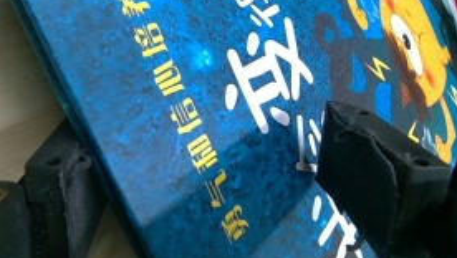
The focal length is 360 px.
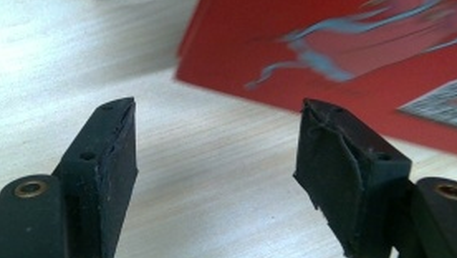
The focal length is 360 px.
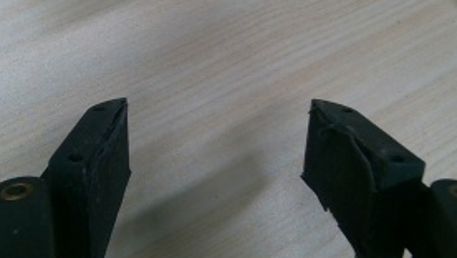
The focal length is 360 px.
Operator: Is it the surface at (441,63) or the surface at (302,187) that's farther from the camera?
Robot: the surface at (441,63)
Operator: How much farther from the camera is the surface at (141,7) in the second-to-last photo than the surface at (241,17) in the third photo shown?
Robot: 3.7 cm
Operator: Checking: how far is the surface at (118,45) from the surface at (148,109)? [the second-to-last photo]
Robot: 3.5 cm
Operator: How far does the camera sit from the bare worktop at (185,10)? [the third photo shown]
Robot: 12.9 cm
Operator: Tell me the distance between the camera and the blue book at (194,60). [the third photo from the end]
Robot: 8.5 cm
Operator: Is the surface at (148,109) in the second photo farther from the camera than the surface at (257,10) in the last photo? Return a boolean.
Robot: true
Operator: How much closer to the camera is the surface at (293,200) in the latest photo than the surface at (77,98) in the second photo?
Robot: 2.6 cm
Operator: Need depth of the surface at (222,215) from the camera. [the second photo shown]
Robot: 15.7 cm
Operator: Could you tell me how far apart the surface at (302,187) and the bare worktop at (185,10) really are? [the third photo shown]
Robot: 7.5 cm
